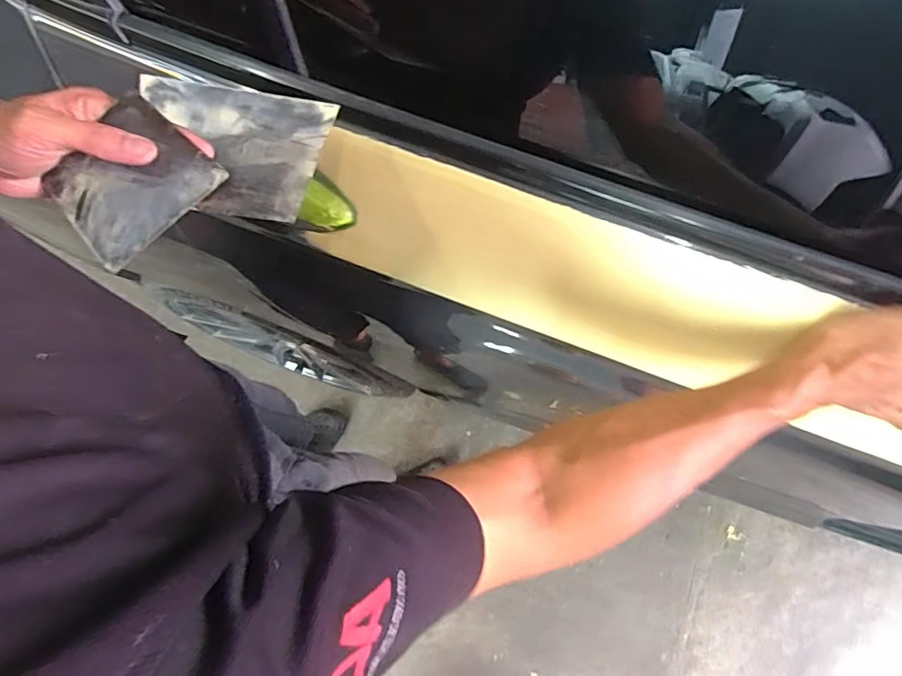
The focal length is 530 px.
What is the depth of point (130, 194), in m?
0.388
